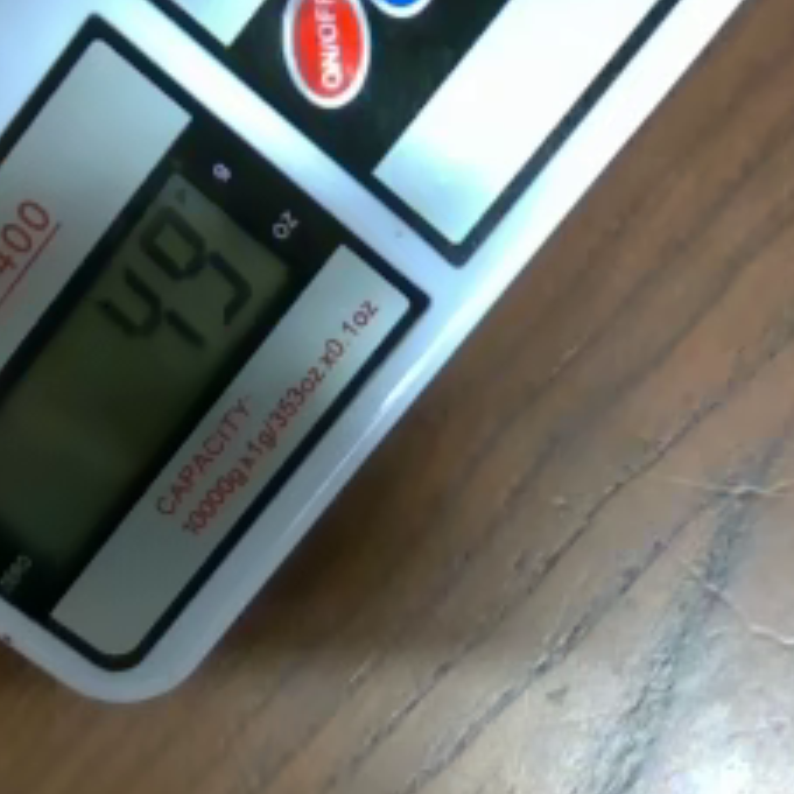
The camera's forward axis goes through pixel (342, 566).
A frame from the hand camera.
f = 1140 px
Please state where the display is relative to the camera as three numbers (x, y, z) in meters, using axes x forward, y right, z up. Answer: 0.153, -0.037, 0.016
